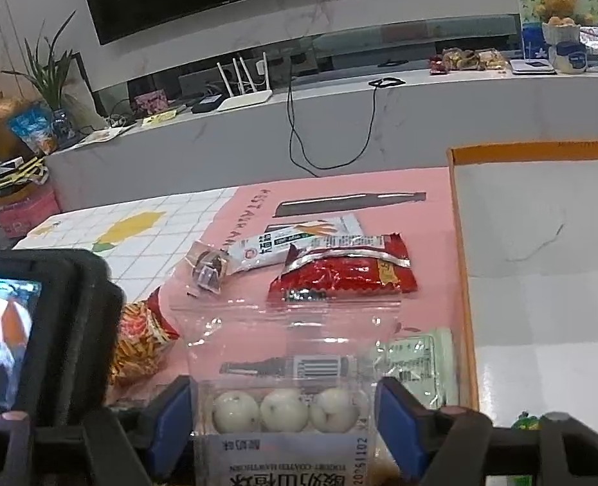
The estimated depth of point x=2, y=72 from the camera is 206.6cm.
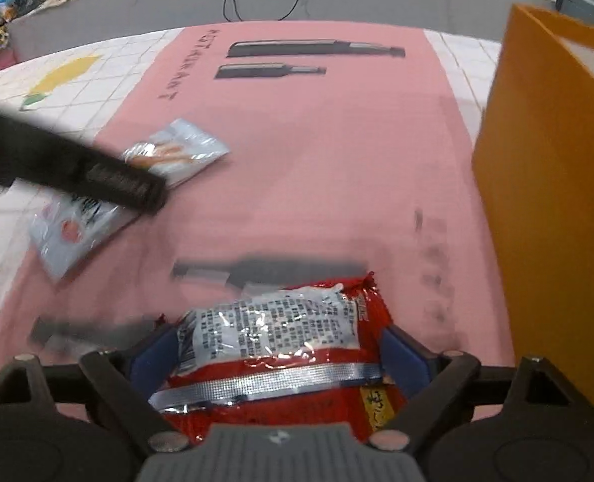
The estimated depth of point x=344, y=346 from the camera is 11.8cm.
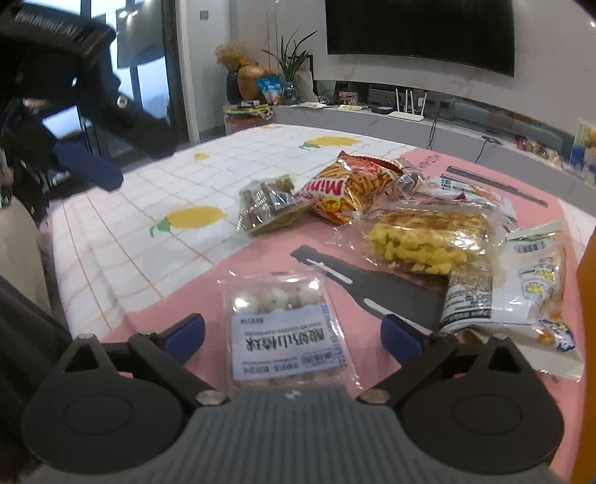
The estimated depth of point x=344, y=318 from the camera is 16.6cm.
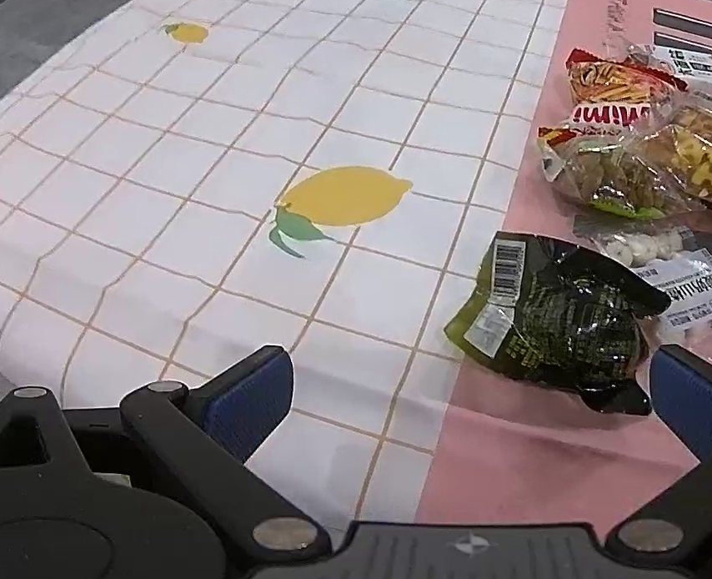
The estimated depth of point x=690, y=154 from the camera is 27.7cm.
